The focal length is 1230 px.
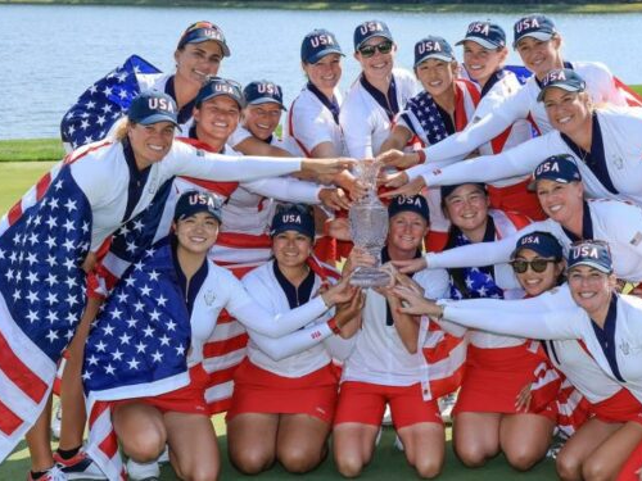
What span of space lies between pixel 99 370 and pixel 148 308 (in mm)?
381

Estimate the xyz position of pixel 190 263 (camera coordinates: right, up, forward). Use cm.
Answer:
(-66, -12, 623)

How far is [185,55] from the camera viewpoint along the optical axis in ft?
23.1

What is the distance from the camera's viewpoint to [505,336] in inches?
256

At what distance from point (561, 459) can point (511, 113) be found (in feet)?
6.67

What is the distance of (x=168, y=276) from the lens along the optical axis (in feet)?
20.3

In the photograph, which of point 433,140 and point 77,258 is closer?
point 77,258

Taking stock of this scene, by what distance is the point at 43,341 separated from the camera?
582 centimetres

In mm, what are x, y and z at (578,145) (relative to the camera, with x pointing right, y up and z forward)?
(1339, 494, 6327)

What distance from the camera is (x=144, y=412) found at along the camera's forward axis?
20.1 feet

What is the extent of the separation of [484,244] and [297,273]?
1.00 meters

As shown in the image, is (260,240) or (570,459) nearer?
(570,459)

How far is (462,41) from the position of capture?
23.5 ft

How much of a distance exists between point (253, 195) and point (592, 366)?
2194 mm

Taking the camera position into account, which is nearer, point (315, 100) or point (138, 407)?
point (138, 407)

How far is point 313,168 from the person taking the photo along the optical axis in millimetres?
6636

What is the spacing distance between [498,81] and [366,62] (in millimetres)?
792

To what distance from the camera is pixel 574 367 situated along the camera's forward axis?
5.96m

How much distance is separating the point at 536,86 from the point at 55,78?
97.8 feet

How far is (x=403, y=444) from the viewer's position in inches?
246

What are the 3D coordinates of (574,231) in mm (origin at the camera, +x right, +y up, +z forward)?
(1279, 45, 6138)
